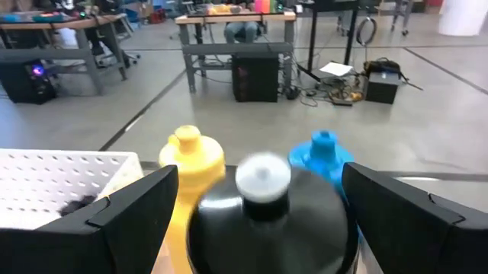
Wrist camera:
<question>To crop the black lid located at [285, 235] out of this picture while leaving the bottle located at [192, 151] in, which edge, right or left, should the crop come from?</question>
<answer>right</answer>
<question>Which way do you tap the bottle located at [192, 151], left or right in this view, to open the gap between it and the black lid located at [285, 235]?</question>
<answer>left</answer>
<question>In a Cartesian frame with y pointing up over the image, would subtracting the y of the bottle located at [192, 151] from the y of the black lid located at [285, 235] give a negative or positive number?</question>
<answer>negative</answer>
